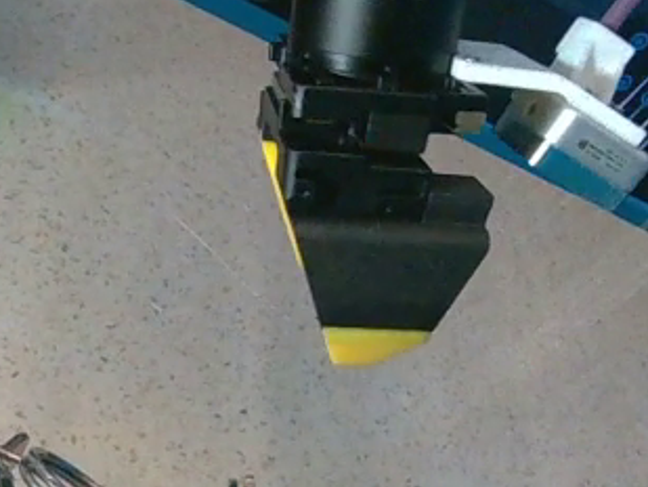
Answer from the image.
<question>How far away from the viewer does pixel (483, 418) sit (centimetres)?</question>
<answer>~50.6 centimetres.</answer>
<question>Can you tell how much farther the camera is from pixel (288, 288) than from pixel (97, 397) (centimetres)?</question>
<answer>~12.8 centimetres.</answer>
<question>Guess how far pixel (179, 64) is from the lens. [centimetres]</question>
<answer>~59.2 centimetres.</answer>
